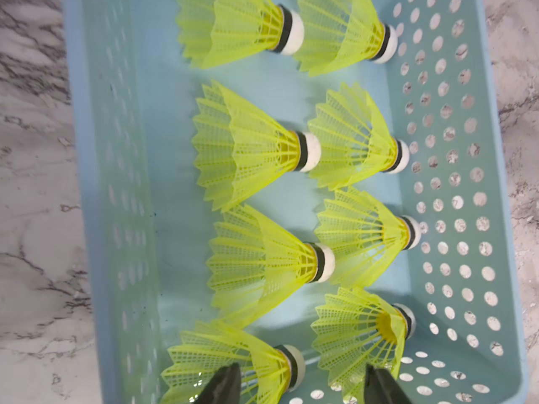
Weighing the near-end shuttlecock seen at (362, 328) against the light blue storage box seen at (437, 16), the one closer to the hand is the near-end shuttlecock.
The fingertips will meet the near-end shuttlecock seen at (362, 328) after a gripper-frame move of 4.3 cm right, 6.6 cm down and 8.2 cm forward.
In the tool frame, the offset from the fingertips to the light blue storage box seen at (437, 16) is 9.8 cm right, 11.7 cm up and 17.7 cm forward.
